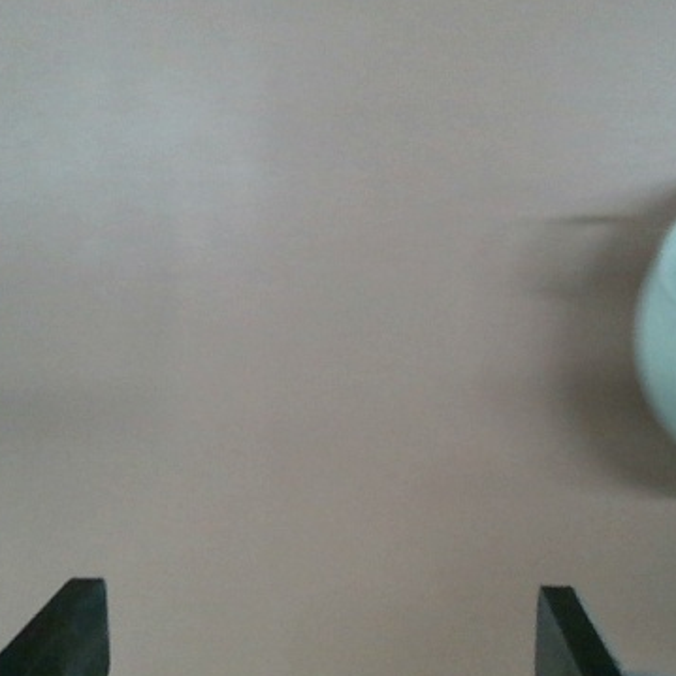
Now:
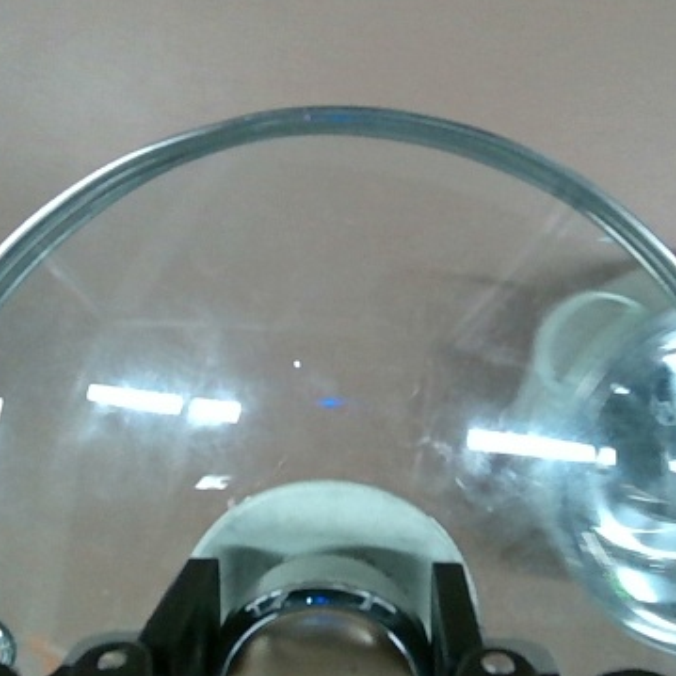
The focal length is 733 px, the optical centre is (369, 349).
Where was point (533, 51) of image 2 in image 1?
out of view
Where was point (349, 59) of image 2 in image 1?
[423, 35]
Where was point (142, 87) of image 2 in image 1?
[233, 100]
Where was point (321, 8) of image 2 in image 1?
out of view
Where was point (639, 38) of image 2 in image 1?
out of view
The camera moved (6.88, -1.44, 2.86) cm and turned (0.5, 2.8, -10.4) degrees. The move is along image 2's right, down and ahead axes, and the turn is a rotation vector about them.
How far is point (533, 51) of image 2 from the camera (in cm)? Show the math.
Match in image 1: out of view, so can't triangulate
Estimated depth ≈ 51.0 cm
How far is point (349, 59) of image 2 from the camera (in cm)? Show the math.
Match in image 1: (423, 35)
Lens distortion: small
Corrected for the turn = (423, 35) rotated by (-0.5, -2.8, 10.4) degrees = (442, 55)
Disparity in x = 442 − 349 = 93 px
Pixels from centre = 442 − 369 = 73 px
Depth = (focal length × move right − pixels from centre × move ahead) / disparity = (733 × 6.88 − 73 × 2.86) / 93 = (5043.04 − 208.78) / 93 = 4834.26 / 93 = 52.0 cm
